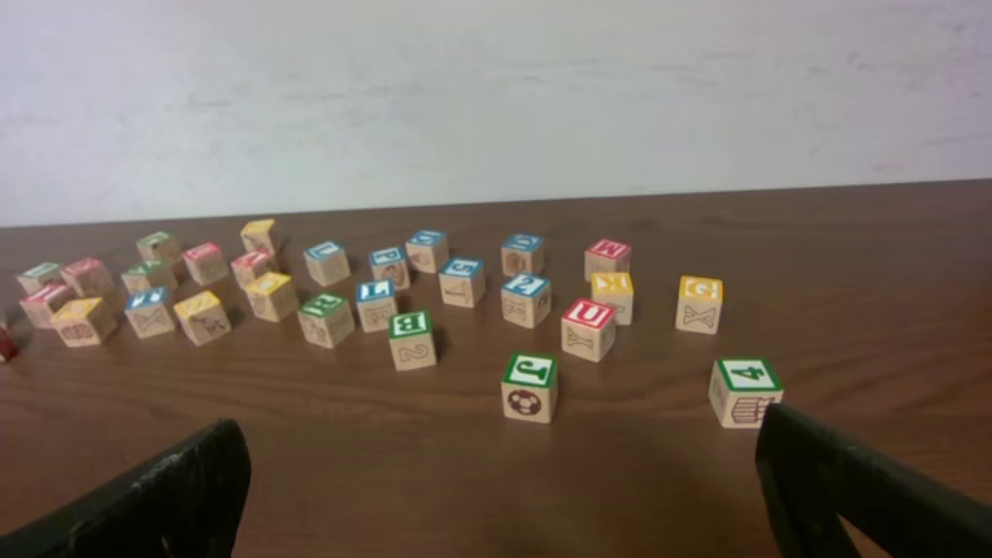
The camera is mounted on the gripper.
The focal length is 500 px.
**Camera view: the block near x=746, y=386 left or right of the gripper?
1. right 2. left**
1.

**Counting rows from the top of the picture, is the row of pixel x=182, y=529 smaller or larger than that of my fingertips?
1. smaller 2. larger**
2.

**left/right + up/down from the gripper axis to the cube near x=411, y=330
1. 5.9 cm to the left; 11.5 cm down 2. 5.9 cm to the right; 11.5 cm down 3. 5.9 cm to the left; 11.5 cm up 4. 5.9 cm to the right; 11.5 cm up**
1.

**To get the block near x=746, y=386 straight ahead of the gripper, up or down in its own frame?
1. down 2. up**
1.

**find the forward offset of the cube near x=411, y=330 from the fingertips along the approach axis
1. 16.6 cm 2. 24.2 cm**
2.

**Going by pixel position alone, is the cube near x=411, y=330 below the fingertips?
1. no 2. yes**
1.

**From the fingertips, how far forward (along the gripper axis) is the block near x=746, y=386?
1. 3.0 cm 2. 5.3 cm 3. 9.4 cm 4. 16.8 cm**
4.

